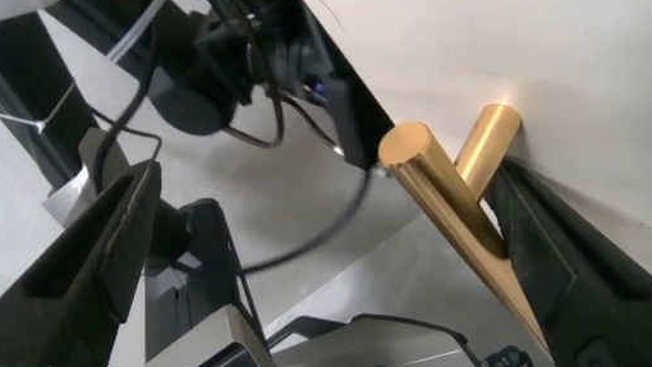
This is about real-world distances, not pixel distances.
The Euclidean distance from the spot at (178,269) to the spot at (281,198) measures 12.7in.
Out of the spot at (178,269) and the spot at (258,281), closest to the camera is the spot at (178,269).
The distance from the camera to the spot at (408,221) exceeds that to the spot at (281,198) by 5.8in.
The Euclidean distance from the spot at (326,255) to the spot at (381,210) measures 6.2in.
The distance between the lens and the spot at (326,255) is 36.6in.
From the spot at (408,221) to the spot at (440,257) it is 4.5in.
The spot at (381,210) has a depth from the camera of 35.3in.
Relative to the camera, the spot at (440,257) sits at a depth of 33.8in.
